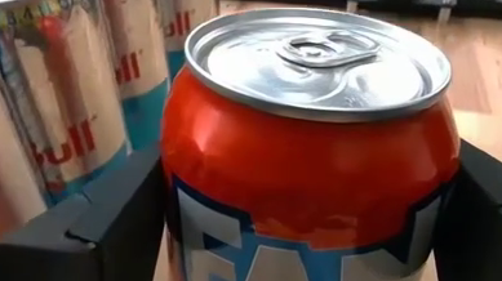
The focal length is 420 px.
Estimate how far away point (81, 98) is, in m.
0.15
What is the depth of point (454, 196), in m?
0.07
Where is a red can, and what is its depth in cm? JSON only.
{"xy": [309, 172], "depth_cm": 6.9}
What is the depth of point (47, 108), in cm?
14.4
